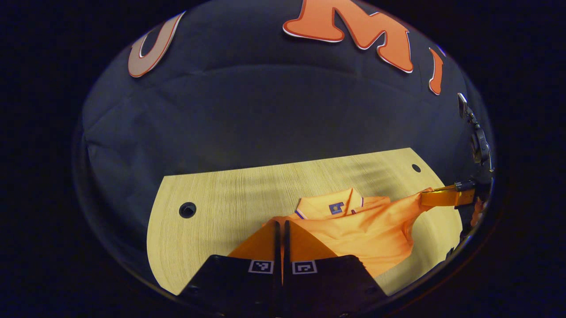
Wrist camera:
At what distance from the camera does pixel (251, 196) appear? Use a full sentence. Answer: Relative to the camera, pixel (251, 196) sits at a depth of 0.339 metres.
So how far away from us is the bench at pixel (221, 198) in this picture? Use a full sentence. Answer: In this image, the depth of the bench at pixel (221, 198) is roughly 0.328 metres.
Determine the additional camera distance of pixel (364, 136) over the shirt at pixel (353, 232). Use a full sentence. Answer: The distance from the camera to pixel (364, 136) exceeds that to the shirt at pixel (353, 232) by 0.161 metres.
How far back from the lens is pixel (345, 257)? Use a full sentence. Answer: The distance between the lens and pixel (345, 257) is 0.063 metres.
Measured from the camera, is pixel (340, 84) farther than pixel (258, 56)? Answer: Yes.
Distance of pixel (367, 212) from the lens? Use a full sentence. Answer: From the viewpoint of this photo, pixel (367, 212) is 0.266 metres away.
